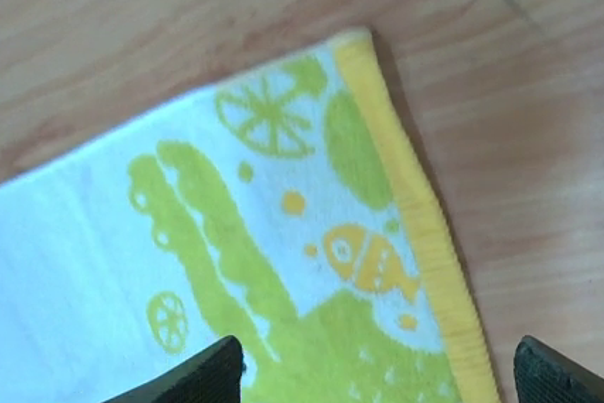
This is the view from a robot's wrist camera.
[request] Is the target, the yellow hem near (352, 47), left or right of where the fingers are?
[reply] Left.
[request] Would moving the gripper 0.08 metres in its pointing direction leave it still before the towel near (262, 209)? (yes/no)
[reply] Yes.
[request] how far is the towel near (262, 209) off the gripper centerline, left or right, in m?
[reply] 0.057 metres to the left.
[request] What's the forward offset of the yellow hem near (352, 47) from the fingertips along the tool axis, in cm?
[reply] 14.1 centimetres.
